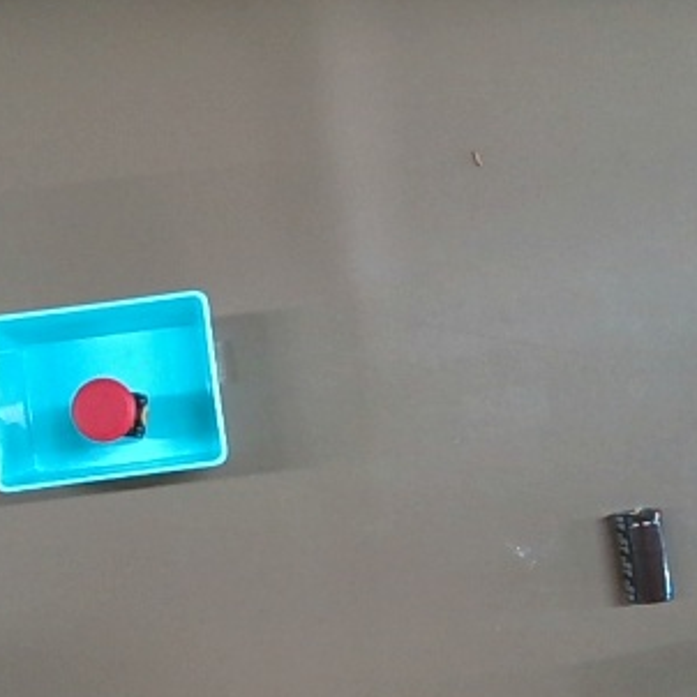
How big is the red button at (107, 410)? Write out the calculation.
True size ≈ 3.8 cm
Edge pixels: (72, 410), (137, 410)
Size in pixels = 137 − 72 = 65 px
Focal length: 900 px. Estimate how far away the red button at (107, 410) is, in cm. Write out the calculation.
Depth = focal length × true size ÷ size in pixels = 900 × 3.8 ÷ 65 = 52.6 cm
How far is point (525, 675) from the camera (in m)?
0.614
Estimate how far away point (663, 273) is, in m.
0.623
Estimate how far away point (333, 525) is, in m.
0.616
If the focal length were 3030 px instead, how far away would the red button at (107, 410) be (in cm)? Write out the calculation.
Depth = focal length × true size ÷ size in pixels = 3030 × 3.8 ÷ 65 = 177.1 cm
